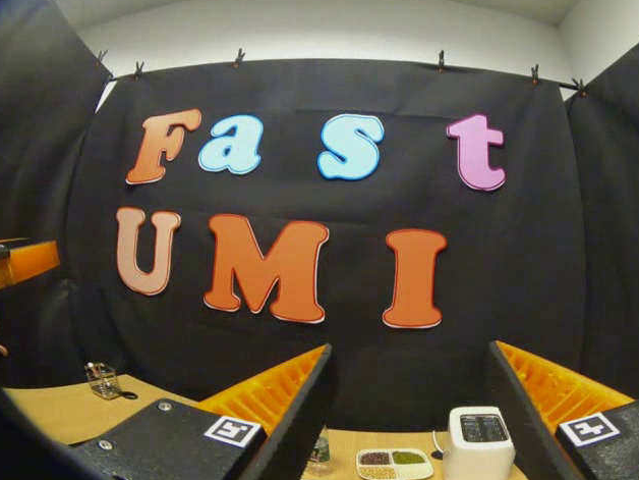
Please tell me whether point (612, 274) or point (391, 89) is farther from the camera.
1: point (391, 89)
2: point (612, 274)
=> 1
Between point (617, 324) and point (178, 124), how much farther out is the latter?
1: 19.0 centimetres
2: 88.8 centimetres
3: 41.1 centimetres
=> 3
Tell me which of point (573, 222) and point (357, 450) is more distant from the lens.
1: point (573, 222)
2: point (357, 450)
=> 1
